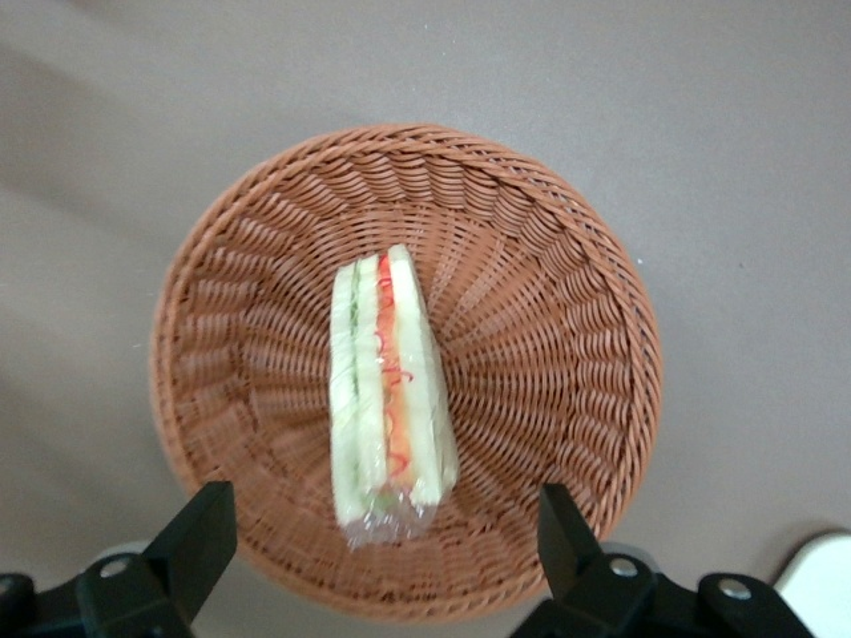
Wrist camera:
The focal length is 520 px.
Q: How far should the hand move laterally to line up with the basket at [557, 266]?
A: 8.9 cm right
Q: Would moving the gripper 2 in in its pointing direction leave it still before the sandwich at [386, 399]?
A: yep
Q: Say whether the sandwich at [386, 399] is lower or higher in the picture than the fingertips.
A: higher
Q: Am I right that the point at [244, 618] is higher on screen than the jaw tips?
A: nope
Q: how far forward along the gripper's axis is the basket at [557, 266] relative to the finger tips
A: 15.4 cm
